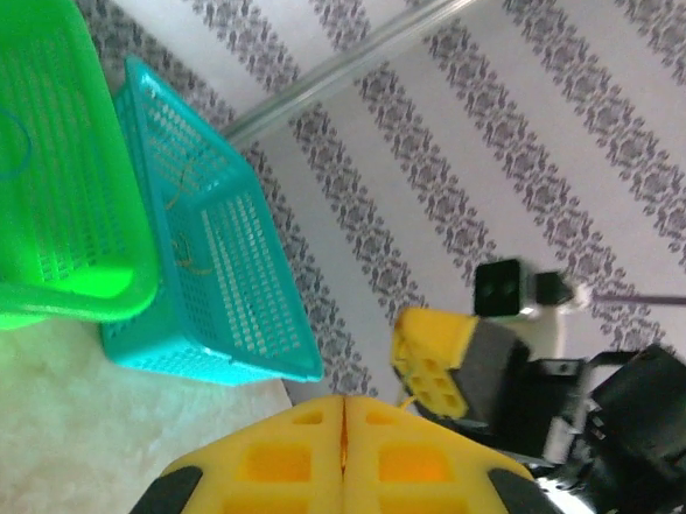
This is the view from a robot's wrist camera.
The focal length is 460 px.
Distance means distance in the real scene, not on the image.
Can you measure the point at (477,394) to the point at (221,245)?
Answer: 47.4 cm
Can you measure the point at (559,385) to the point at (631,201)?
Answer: 52.2 cm
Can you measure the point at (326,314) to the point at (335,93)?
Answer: 38.2 cm
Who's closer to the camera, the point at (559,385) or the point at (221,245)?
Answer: the point at (559,385)
